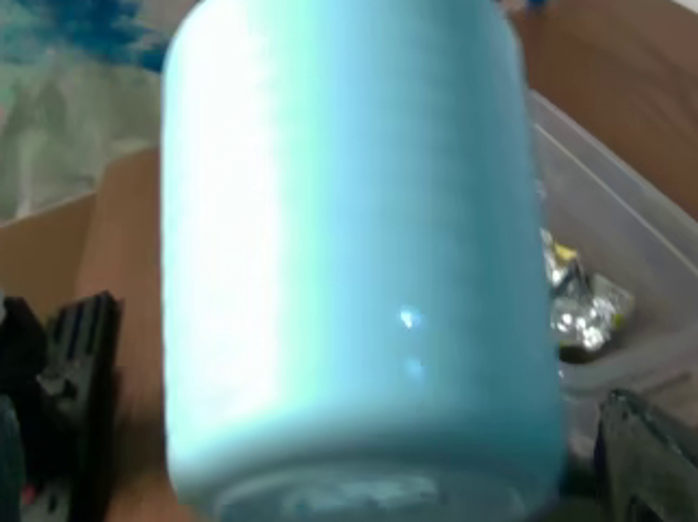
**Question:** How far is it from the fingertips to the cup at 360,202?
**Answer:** 0.035 metres

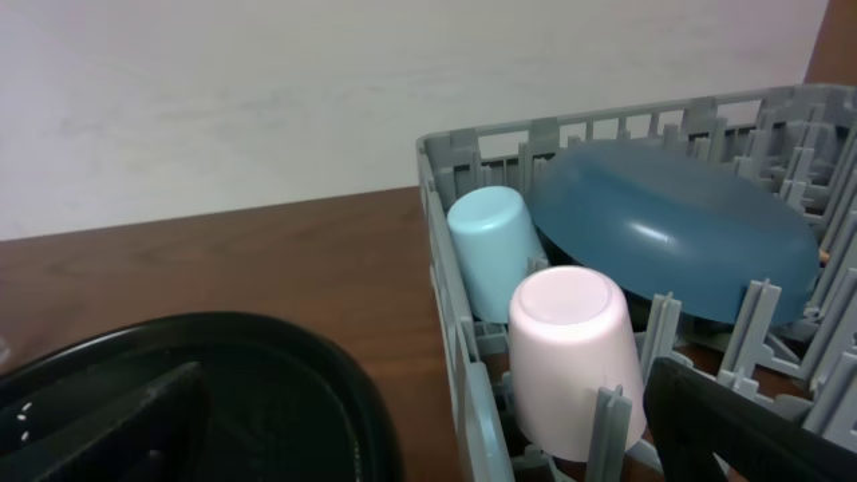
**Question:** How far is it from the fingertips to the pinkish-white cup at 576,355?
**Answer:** 0.126 metres

